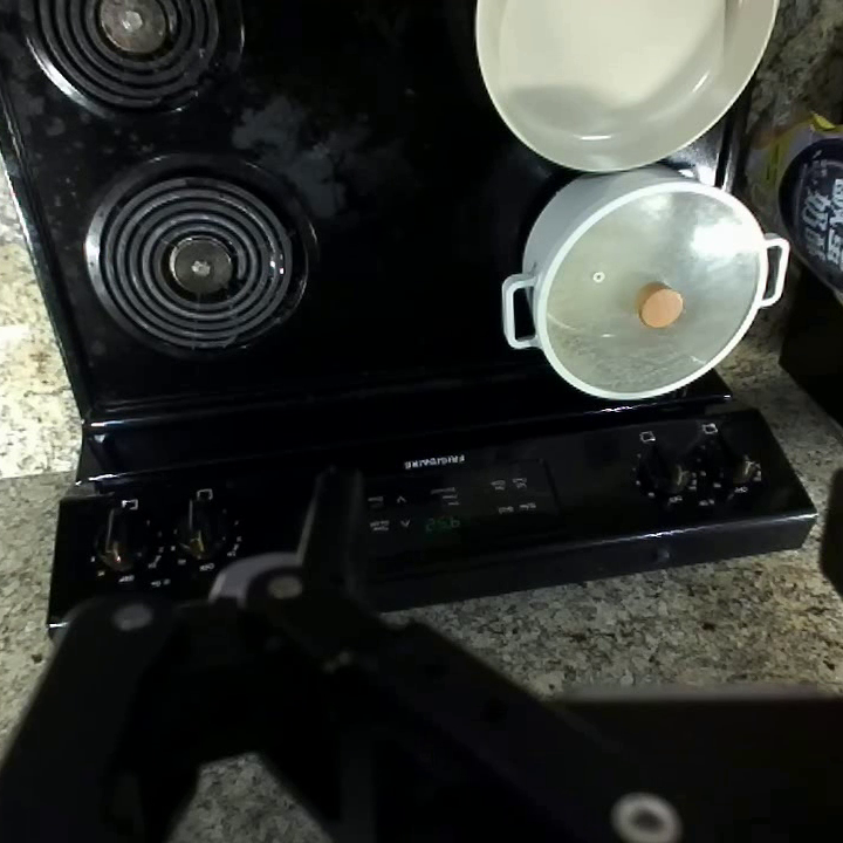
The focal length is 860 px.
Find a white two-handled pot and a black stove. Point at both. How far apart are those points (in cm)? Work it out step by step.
White two-handled pot: at (653, 273), depth ≈ 86.6 cm
Black stove: at (279, 185), depth ≈ 83.0 cm
Difference in the image plane ≈ 37.9 cm
Depth difference = 86.6 - 83.0 = 3.6 cm
Total distance = sqrt(difference in the image plane^2 + depth difference^2) = sqrt(37.9^2 + 3.6^2) = 38.1 cm
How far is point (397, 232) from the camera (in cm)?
87.9
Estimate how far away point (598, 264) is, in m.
0.85
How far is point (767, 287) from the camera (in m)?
0.97
